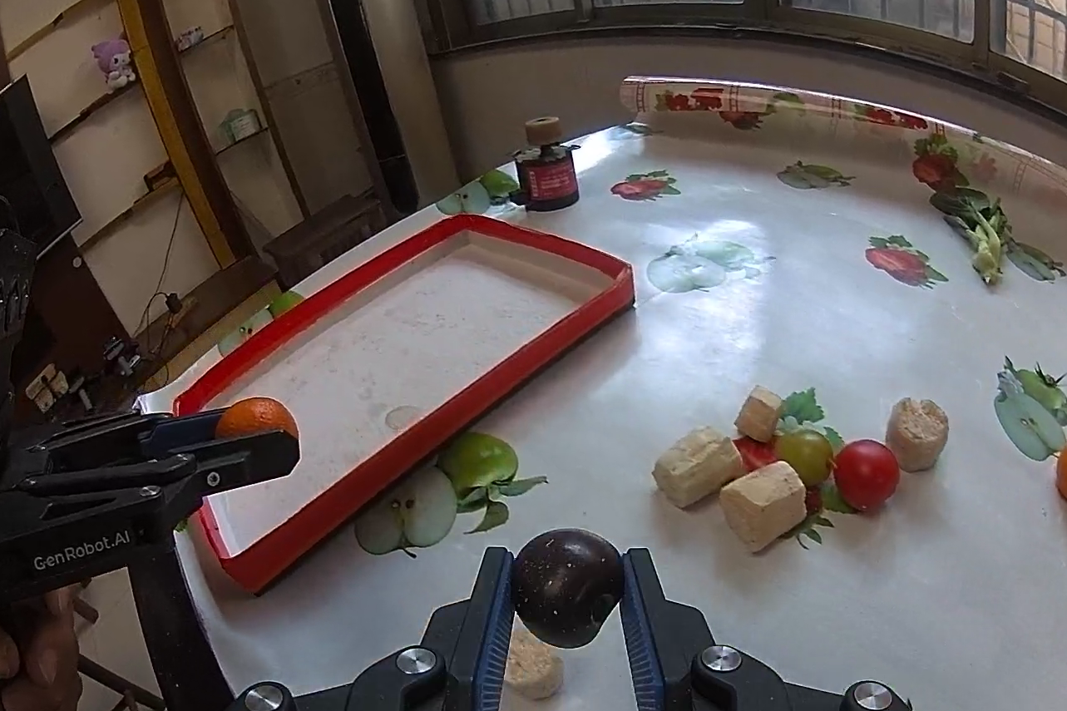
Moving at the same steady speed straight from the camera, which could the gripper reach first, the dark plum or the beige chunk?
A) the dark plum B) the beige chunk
A
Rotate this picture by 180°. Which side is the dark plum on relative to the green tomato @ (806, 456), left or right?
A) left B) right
B
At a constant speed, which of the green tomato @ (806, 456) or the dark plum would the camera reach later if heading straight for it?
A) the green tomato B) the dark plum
A
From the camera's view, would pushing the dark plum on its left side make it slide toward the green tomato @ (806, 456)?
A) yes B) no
A
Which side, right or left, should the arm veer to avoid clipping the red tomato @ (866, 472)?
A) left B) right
A
